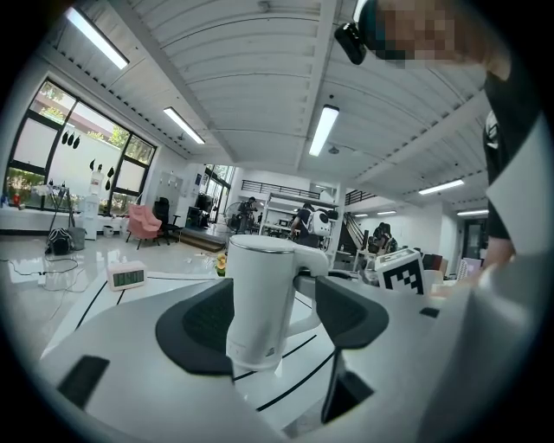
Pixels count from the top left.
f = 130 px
(1) Depth reading at pixel (x=215, y=190)?
Solution: The camera depth at pixel (x=215, y=190) is 4.58 m.
(2) Depth reading at pixel (x=367, y=202)?
Solution: In camera coordinates, pixel (x=367, y=202) has a depth of 4.14 m.
(3) Is the camera closer to pixel (x=176, y=164) than to pixel (x=308, y=154)?
Solution: no
(4) What margin of depth does pixel (x=241, y=161) have over pixel (x=202, y=259)?
Solution: The depth gap between pixel (x=202, y=259) and the farther pixel (x=241, y=161) is 1.32 m.
(5) Distance from pixel (x=241, y=161) to pixel (x=202, y=259)?
Solution: Pixel (x=241, y=161) lies at a distance from pixel (x=202, y=259) of about 2.92 m.
(6) Tell me the distance between pixel (x=176, y=164) and pixel (x=308, y=154).
Solution: In the real scene, pixel (x=176, y=164) and pixel (x=308, y=154) are separated by 3.90 m, point to point.
